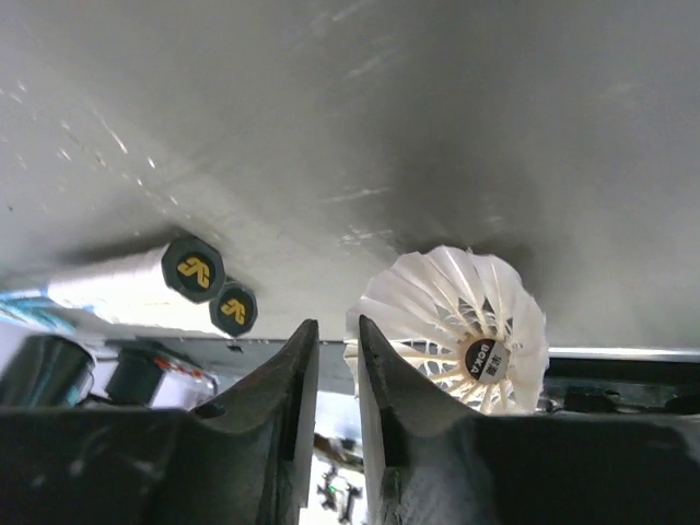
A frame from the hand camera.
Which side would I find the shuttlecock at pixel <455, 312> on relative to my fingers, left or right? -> right
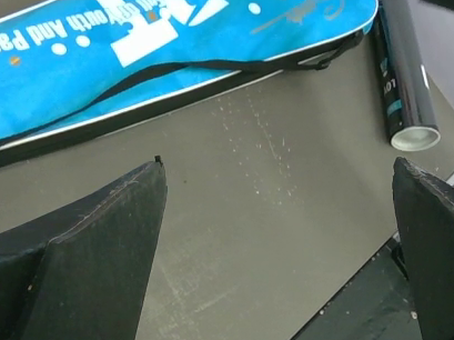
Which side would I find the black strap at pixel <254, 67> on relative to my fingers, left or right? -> left
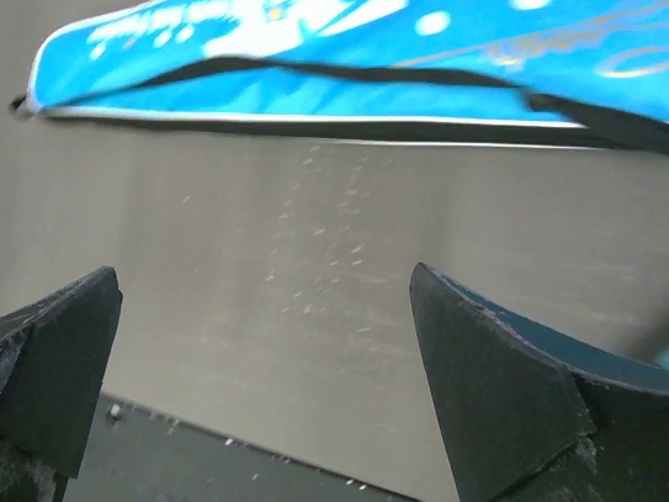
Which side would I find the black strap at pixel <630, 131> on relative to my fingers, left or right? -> right
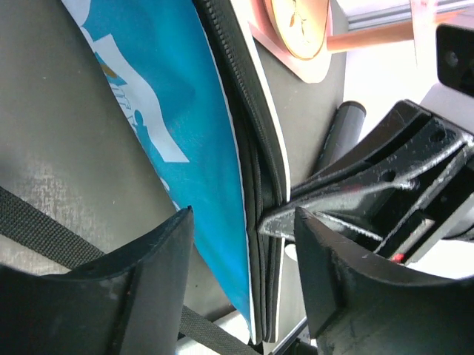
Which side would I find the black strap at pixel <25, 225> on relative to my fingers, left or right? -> left
